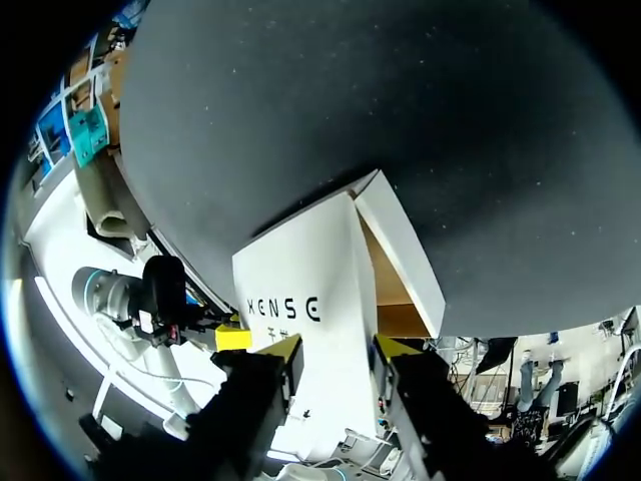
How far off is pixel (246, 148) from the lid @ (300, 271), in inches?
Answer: approx. 4.7 inches
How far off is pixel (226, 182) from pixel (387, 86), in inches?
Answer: approx. 7.5 inches
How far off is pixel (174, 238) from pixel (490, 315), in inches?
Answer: approx. 27.9 inches
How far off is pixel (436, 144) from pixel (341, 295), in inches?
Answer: approx. 4.1 inches
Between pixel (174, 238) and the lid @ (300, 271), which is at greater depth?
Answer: pixel (174, 238)
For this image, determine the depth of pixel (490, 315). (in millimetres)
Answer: approx. 163 millimetres
